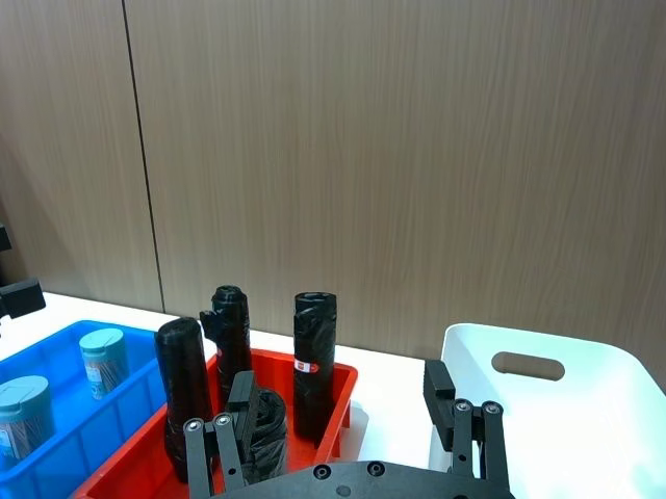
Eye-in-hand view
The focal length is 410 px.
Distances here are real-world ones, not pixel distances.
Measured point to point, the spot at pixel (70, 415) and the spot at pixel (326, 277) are 38 centimetres apart.
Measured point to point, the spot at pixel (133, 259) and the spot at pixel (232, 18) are 45 centimetres apart.
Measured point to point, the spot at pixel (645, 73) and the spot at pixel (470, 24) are 20 centimetres apart.
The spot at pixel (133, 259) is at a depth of 75 centimetres.
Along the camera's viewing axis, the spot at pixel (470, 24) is 48 centimetres out.
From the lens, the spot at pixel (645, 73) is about 45 centimetres away.
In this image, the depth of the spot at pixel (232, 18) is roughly 57 centimetres.
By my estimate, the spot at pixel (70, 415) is 50 centimetres from the camera.
